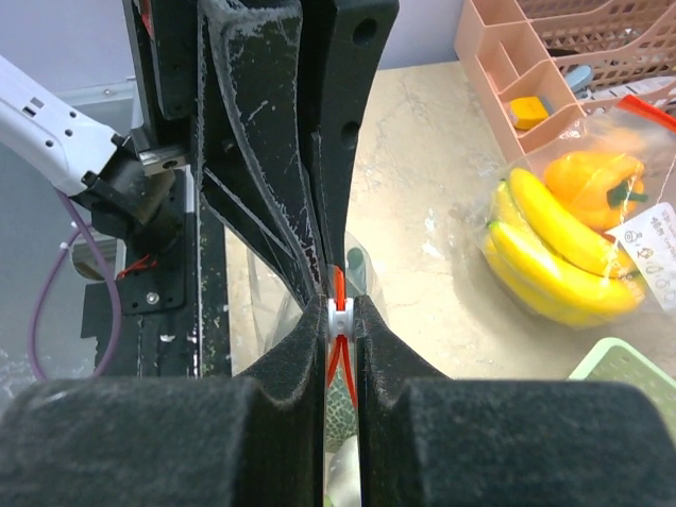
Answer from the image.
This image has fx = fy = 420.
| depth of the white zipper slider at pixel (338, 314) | 0.127 meters |
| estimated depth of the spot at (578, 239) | 0.389 meters |
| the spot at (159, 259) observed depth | 0.503 meters |
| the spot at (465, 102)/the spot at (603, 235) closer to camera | the spot at (603, 235) |
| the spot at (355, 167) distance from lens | 0.571 meters |
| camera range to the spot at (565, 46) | 0.610 meters |
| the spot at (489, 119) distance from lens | 0.599 meters |
